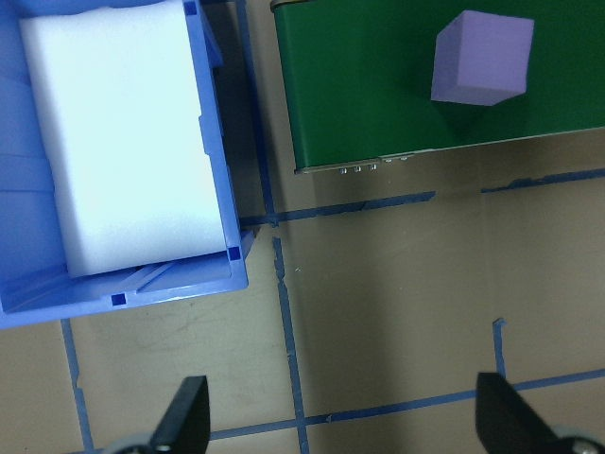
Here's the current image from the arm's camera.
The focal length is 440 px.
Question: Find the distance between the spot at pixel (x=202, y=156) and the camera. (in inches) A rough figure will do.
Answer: approximately 17 inches

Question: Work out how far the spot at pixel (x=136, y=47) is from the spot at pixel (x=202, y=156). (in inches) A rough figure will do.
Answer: approximately 5 inches

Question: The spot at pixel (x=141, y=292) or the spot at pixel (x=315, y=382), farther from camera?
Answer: the spot at pixel (x=315, y=382)

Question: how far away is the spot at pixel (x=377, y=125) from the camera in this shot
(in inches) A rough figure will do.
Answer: approximately 16 inches

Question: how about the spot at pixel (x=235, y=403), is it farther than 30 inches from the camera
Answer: nope

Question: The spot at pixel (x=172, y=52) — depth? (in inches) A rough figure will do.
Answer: approximately 17 inches

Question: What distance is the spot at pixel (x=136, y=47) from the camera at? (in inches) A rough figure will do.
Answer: approximately 17 inches

